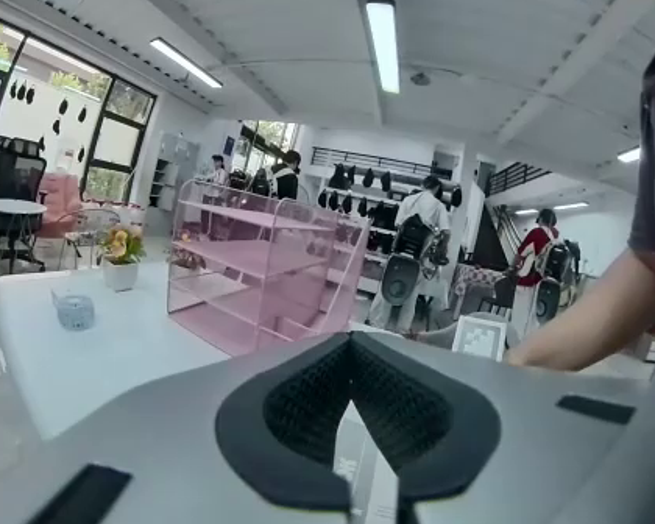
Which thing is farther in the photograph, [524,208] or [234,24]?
[524,208]

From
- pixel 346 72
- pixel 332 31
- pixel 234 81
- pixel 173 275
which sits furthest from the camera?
pixel 234 81

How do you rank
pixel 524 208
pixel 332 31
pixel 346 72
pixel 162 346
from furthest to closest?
1. pixel 524 208
2. pixel 346 72
3. pixel 332 31
4. pixel 162 346

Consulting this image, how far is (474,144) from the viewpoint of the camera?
3.021m

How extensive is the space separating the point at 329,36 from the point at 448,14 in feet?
4.024

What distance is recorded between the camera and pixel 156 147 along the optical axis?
3427 mm

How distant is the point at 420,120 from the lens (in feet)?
10.452

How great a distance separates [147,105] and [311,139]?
137.53 inches

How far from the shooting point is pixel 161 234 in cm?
401.9

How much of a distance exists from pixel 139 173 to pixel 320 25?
12.992 feet

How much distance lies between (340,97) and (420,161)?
2.433 meters

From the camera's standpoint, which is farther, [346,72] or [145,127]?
[145,127]

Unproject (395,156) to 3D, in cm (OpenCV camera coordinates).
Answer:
(146.8, -228.6, 464.2)

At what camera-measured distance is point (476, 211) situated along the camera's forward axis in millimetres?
4861

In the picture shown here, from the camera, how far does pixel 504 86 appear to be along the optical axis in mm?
1705

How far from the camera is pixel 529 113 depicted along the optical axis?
1.806 m

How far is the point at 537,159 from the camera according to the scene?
277.8cm

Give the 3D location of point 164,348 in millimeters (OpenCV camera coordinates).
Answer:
(-293, 163, 385)

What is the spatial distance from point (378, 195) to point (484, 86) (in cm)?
195.8

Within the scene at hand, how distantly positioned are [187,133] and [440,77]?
462.4 cm

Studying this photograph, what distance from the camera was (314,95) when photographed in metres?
3.186

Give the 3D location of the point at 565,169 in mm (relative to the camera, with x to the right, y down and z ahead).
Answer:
(4085, -1451, 2669)
